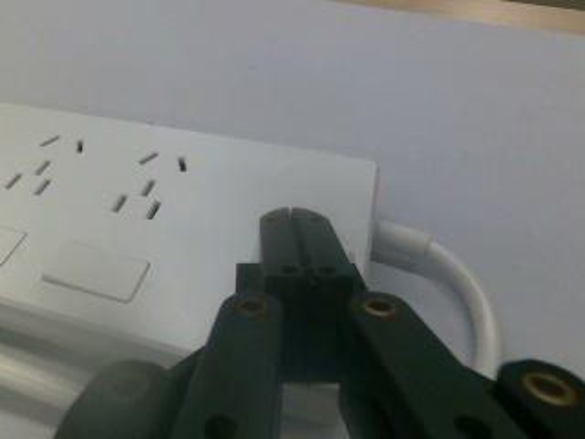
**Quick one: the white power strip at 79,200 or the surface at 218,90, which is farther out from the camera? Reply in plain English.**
Of the surface at 218,90 and the white power strip at 79,200, the more remote from the camera is the surface at 218,90.

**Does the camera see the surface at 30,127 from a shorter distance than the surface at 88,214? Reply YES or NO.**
NO

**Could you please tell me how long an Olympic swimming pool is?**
50 metres

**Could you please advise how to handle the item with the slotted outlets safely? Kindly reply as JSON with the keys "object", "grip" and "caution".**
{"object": "white power strip", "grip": "hold the casing by its sides rather than pulling on the cable", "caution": "unplug it first and keep metal and liquids away from the slots"}

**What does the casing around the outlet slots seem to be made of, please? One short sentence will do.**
It seems to be made of hard, smooth plastic.

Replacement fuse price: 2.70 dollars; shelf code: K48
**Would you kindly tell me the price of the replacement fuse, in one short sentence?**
The replacement fuse costs 2.70 dollars.

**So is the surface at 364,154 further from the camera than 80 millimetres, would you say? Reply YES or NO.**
YES

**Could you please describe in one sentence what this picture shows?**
A dark robotic gripper with its fingers closed is held over a white power strip with a thick white cable, lying on a pale surface.

